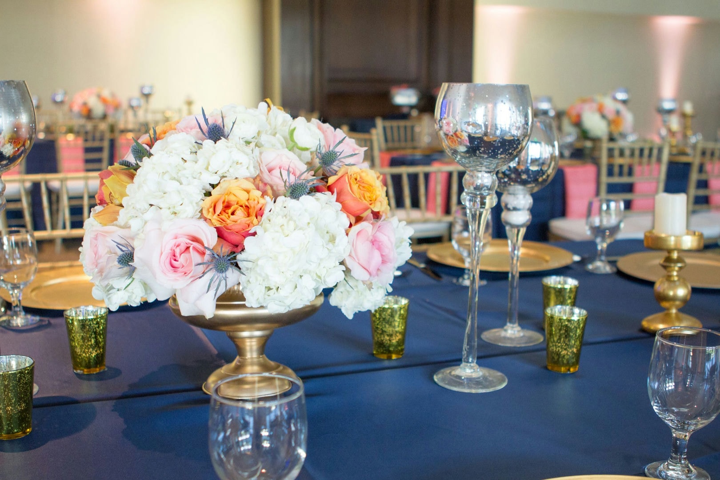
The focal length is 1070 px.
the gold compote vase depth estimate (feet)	4
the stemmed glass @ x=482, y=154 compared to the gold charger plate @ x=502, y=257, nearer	stemmed glass
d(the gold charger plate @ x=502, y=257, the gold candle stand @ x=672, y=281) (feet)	2
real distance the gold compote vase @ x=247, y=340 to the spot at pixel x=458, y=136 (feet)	1
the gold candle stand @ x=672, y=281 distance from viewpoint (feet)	5
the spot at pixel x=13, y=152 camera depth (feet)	5
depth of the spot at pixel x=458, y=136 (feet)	4
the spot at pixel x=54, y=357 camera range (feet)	5
